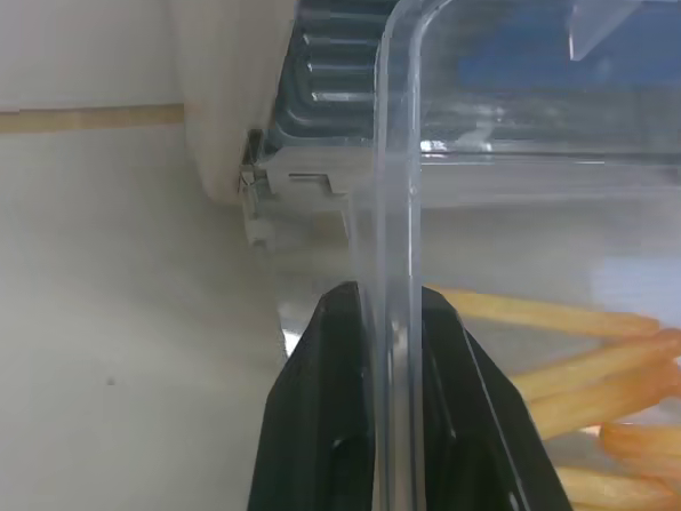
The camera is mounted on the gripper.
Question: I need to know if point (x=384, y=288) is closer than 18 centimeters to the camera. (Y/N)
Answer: Y

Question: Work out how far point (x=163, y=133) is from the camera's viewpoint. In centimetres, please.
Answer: 18.1

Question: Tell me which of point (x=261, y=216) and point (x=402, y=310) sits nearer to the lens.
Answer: point (x=402, y=310)

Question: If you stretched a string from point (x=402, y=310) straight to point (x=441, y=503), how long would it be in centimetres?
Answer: 3.0

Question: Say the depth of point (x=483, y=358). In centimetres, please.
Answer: 7.1

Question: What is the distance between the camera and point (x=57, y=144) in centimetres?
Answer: 17.5

